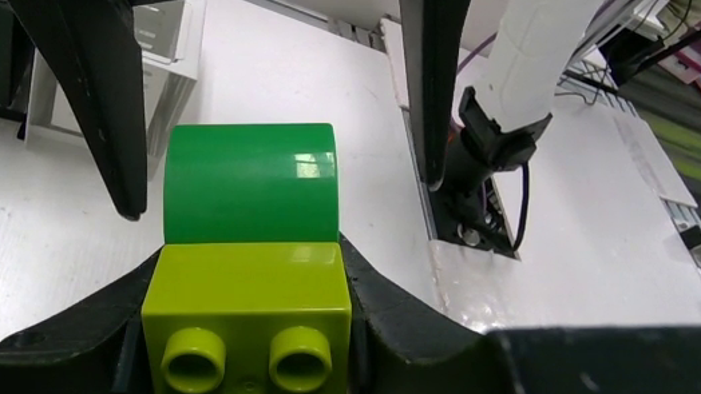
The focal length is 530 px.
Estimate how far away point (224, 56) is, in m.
0.603
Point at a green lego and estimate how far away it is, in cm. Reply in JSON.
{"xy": [248, 319], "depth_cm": 8.6}
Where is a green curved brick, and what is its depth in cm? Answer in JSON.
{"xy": [242, 183], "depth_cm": 10.6}
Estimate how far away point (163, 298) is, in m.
0.088
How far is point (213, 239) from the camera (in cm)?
10.5
